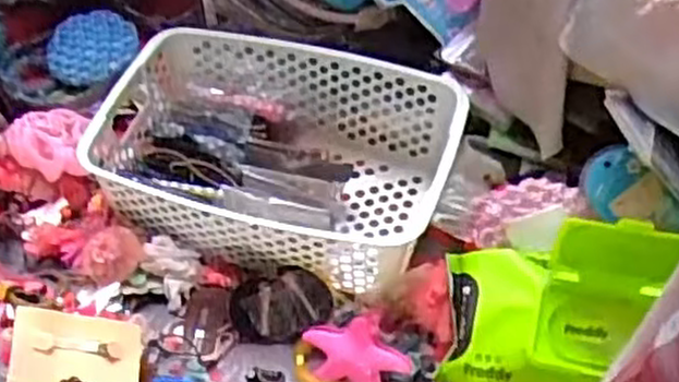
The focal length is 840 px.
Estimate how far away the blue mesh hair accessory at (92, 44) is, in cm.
87.6
